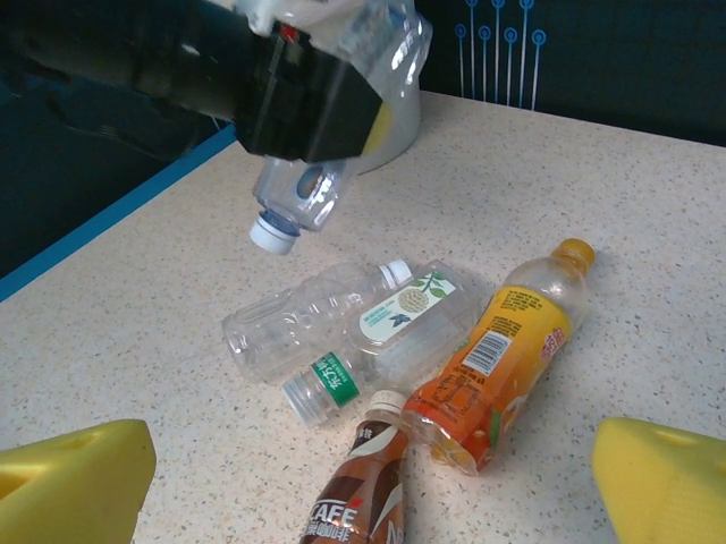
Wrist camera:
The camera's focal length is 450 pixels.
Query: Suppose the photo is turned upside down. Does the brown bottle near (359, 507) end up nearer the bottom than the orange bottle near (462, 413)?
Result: No.
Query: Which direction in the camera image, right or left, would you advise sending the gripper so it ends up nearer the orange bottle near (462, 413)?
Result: Right.
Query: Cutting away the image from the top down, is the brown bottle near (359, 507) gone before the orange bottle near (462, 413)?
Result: No.
